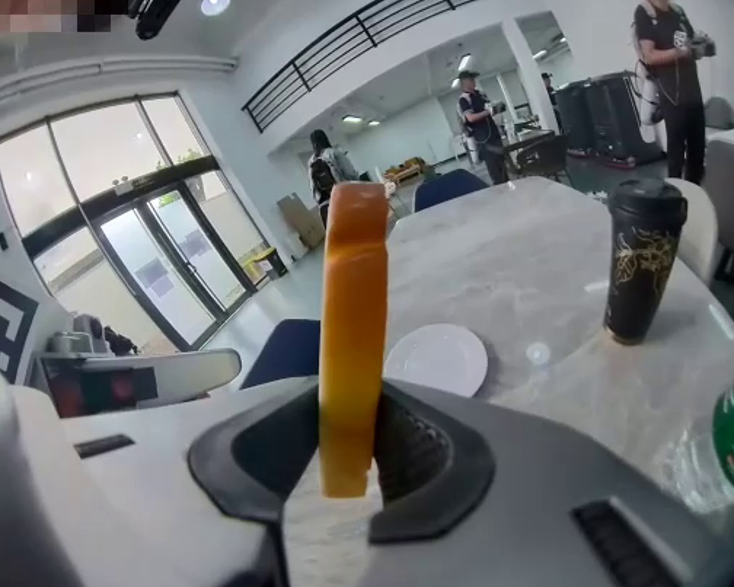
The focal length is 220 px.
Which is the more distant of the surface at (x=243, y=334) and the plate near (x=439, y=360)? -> the surface at (x=243, y=334)
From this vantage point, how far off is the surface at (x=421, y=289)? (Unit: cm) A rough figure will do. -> 49 centimeters
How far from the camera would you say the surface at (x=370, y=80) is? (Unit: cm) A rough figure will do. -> 277 centimeters
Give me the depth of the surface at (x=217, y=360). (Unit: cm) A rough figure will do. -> 14 centimeters
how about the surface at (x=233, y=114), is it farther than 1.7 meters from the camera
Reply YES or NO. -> YES
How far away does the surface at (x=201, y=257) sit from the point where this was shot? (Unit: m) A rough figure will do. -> 2.99 meters
